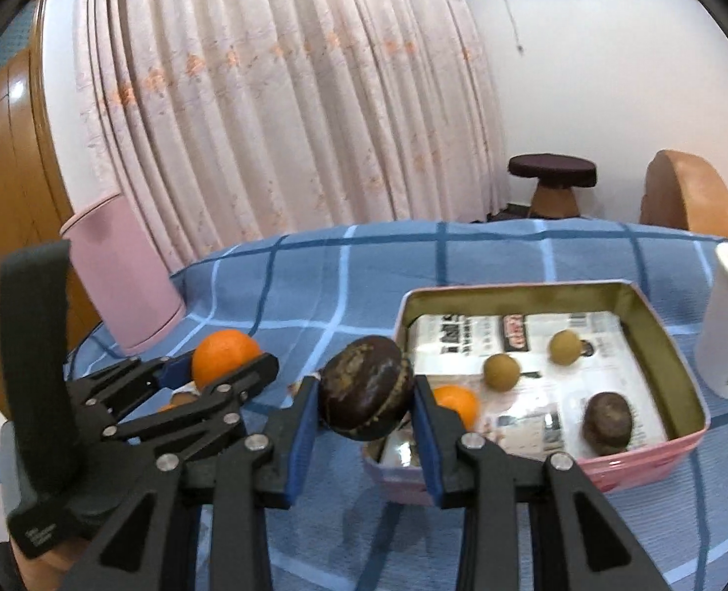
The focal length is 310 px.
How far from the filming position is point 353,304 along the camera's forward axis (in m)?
0.31

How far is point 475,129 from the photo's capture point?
1767 millimetres

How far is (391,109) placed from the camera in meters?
1.30

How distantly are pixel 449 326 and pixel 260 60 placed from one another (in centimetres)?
125.1

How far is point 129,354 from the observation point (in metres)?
0.35

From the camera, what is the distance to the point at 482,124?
179.8 cm

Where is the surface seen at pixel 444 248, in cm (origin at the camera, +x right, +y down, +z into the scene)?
(7.8, -4.7, 28.6)

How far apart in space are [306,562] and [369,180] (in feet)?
4.49

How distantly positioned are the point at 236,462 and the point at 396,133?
61.98 inches

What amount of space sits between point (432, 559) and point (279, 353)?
22.2 centimetres

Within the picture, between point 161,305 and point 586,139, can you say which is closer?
point 161,305

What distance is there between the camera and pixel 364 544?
122 mm

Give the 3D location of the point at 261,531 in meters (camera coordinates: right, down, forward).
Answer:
(-0.023, 0.053, 0.050)

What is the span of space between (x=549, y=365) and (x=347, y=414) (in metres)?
0.17

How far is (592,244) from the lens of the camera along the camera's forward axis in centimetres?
22.6

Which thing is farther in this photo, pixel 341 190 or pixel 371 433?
pixel 341 190

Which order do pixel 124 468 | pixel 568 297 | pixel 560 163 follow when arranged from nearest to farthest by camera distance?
pixel 124 468
pixel 568 297
pixel 560 163

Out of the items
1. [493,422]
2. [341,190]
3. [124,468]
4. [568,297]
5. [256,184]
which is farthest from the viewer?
[341,190]

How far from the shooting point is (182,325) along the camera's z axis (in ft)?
1.25

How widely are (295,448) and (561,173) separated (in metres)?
1.96

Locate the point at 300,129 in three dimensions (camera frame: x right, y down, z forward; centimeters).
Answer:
(-25.0, -66.3, 106.2)

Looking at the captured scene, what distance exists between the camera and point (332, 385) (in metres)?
0.11

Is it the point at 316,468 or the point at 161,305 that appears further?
the point at 161,305
